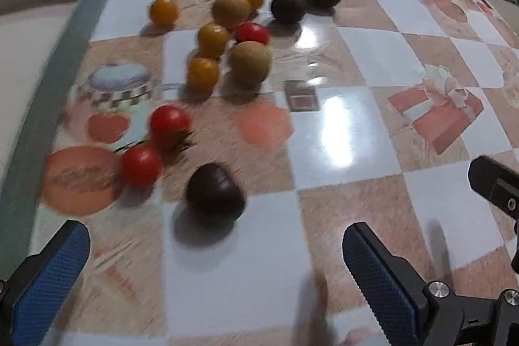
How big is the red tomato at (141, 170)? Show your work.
Physical span ≈ 2.0 cm
Opposite edges: (141, 144), (141, 187)
Span in pixels = 187 - 144 = 43 px
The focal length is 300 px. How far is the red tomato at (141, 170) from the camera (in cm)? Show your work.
Distance from the camera = focal length × physical span / span in pixels = 300 × 2.0 / 43 = 14.0 cm
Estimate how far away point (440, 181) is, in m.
0.144
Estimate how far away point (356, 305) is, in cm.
11.0
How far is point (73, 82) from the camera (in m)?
0.182
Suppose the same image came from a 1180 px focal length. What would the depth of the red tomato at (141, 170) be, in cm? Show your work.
Distance from the camera = focal length × physical span / span in pixels = 1180 × 2.0 / 43 = 54.9 cm
